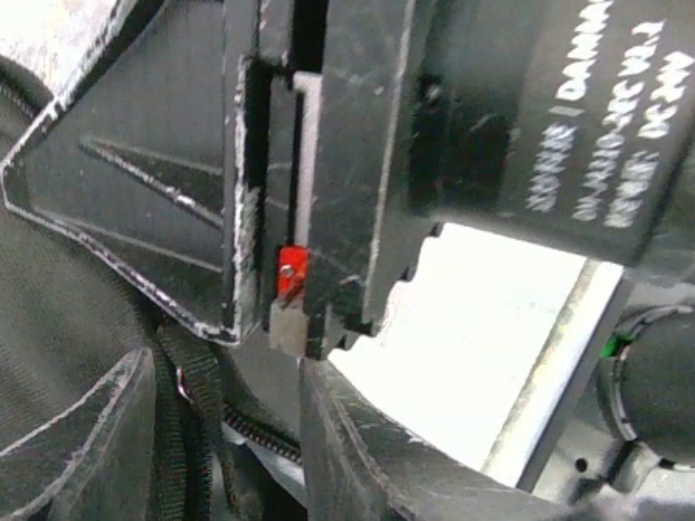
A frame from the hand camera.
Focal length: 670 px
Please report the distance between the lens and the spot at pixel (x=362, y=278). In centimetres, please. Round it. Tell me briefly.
The camera is 10 centimetres from the spot at pixel (x=362, y=278).
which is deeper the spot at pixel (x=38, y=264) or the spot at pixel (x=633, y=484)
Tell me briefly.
The spot at pixel (x=633, y=484) lies farther out.
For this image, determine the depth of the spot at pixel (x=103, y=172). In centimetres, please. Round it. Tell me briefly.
About 14 centimetres.
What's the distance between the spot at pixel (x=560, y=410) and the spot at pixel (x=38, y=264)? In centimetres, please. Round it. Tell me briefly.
approx 22 centimetres
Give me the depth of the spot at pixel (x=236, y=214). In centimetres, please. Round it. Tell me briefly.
About 11 centimetres.
